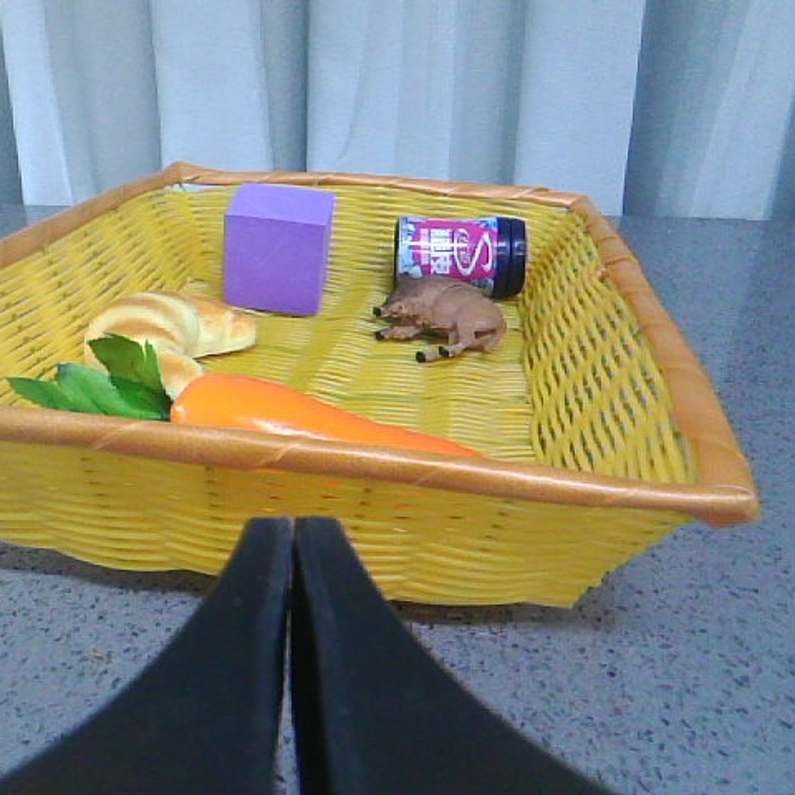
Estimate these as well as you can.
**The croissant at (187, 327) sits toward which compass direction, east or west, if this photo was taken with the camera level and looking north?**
west

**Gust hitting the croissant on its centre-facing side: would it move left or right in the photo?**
left

